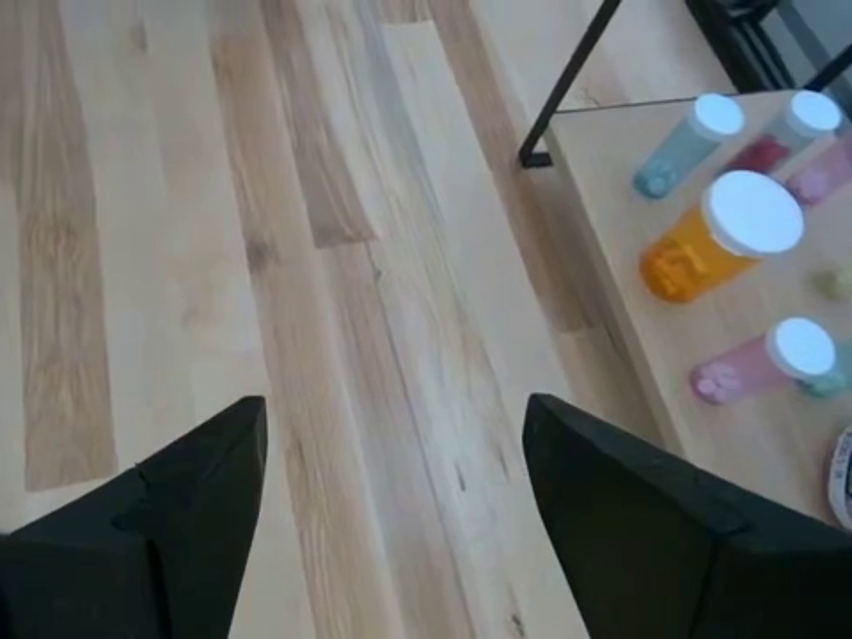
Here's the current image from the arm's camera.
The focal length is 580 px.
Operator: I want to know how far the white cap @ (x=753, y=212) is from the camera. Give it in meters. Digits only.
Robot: 0.267
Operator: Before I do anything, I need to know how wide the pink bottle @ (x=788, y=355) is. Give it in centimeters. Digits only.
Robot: 2.4
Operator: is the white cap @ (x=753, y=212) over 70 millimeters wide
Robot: No
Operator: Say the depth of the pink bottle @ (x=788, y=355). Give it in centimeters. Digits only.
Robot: 24.5
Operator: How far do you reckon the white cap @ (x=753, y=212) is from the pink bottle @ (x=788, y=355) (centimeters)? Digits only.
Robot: 7.0
